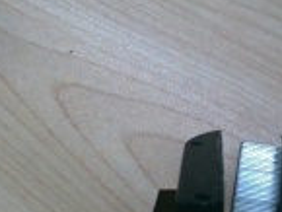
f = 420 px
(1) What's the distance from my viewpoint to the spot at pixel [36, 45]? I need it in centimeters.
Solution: about 14.4 cm
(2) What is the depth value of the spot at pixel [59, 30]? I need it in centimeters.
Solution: about 14.4 cm
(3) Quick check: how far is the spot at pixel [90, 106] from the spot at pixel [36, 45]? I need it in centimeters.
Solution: about 2.8 cm
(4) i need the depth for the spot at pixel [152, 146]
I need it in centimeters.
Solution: about 12.4 cm
